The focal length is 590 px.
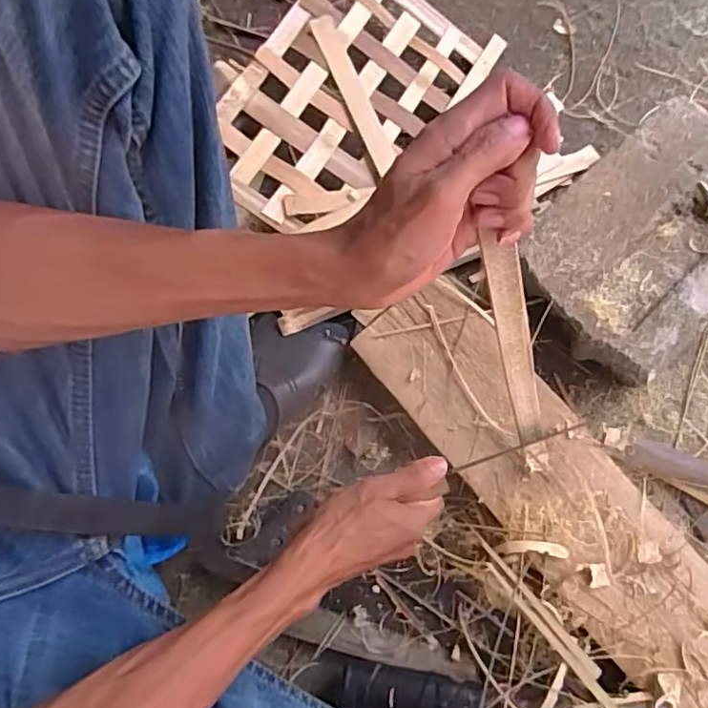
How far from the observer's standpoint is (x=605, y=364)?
627 millimetres

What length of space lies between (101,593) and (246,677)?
0.366 feet

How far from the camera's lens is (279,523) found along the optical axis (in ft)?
1.956

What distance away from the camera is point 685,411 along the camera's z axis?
0.606 metres

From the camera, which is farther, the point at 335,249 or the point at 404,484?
the point at 404,484

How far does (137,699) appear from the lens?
1.119ft

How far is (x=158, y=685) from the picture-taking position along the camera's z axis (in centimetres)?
34.9

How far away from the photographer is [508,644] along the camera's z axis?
1.713ft

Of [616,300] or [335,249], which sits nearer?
[335,249]

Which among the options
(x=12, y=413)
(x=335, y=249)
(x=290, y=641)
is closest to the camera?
(x=335, y=249)

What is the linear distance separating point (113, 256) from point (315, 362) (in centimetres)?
32.3

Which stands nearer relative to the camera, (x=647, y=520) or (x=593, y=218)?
(x=647, y=520)

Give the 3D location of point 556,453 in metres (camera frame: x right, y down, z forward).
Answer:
(0.199, 0.099, 0.549)

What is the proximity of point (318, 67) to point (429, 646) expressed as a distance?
2.109ft

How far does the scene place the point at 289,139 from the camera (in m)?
0.712

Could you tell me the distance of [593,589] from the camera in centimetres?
51.1

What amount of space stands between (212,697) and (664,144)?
0.644 m

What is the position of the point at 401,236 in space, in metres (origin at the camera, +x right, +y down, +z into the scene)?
(0.025, -0.056, 0.293)

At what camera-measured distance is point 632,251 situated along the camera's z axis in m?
0.574

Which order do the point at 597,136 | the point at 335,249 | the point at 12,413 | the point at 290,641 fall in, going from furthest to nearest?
the point at 597,136, the point at 290,641, the point at 12,413, the point at 335,249

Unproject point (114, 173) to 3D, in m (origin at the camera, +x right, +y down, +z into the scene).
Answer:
(-0.126, -0.097, 0.352)

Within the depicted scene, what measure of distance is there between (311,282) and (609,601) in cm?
41.5

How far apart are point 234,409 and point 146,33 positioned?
0.962ft
